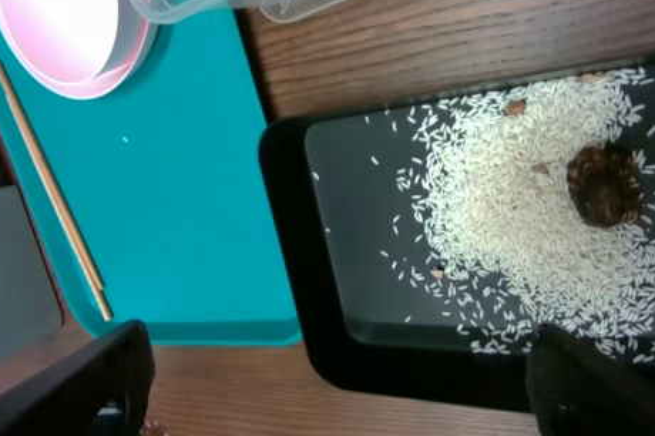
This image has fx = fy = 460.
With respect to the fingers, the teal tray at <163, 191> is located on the left.
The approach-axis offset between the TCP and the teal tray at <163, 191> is 11 inches.
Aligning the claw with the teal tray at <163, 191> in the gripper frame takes 6 inches left and 4 inches down.
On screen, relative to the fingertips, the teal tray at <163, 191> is higher.
